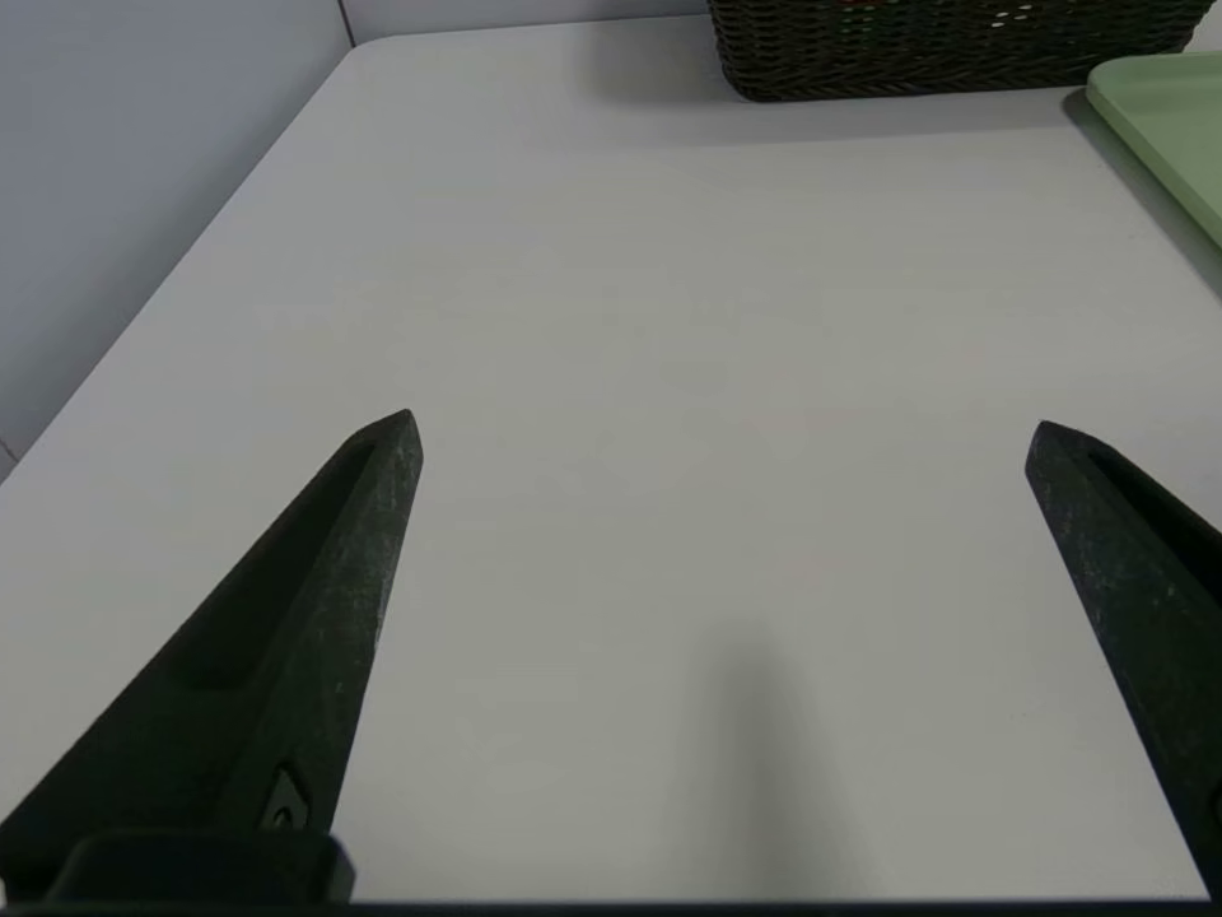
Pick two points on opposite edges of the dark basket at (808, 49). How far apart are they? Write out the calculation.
Physical size ≈ 23.2 cm
Edge pixels: (718, 50), (1178, 50)
Size in the image = 1178 − 718 = 460 px
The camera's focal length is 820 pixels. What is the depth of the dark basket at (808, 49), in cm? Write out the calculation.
Depth = focal length × physical size / size in the image = 820 × 23.2 / 460 = 41.4 cm
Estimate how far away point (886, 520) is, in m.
0.227
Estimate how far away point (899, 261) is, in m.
0.318
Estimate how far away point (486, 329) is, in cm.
30.7
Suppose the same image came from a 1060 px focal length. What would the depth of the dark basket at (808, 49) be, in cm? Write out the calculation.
Depth = focal length × physical size / size in the image = 1060 × 23.2 / 460 = 53.5 cm
